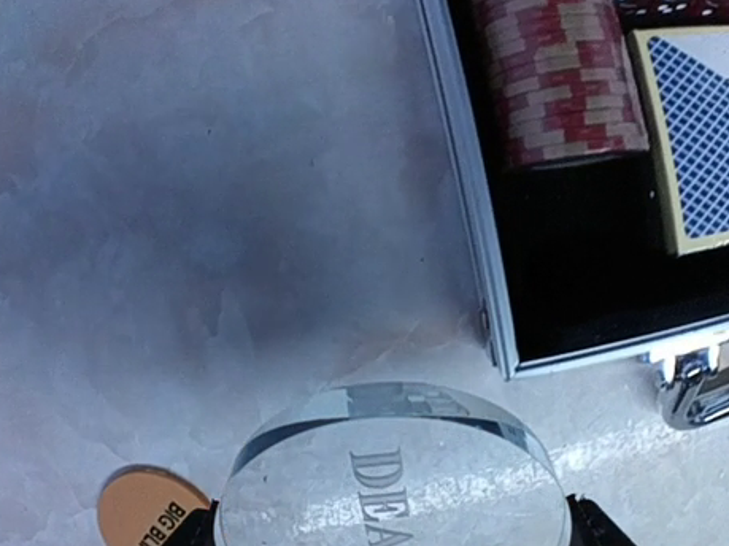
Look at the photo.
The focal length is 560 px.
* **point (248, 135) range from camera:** 166 millimetres.
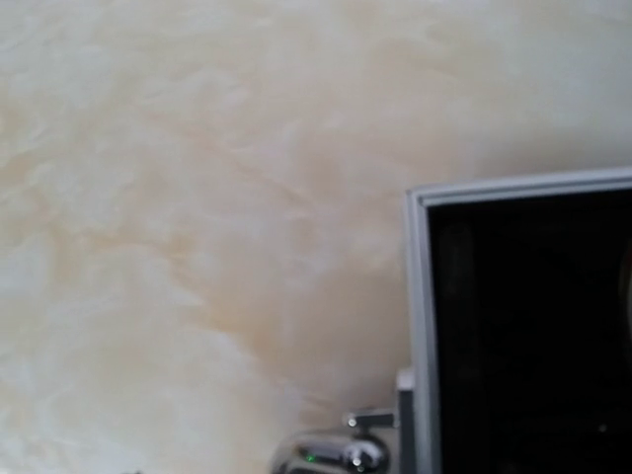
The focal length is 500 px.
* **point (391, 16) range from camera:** 162 millimetres.
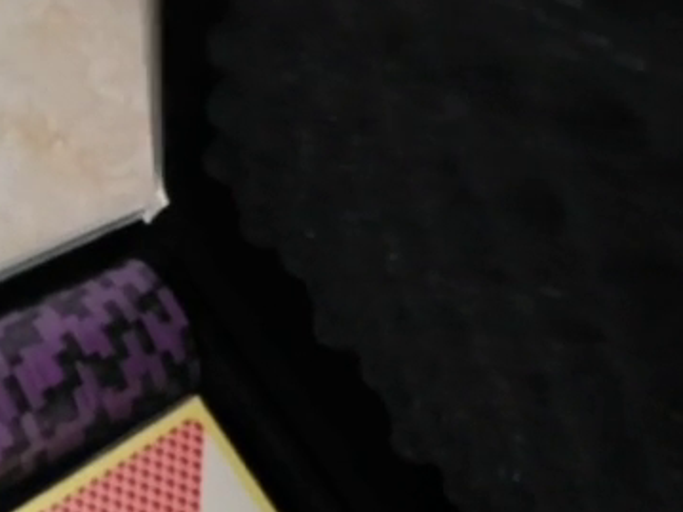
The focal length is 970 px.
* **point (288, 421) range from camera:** 241 millimetres.
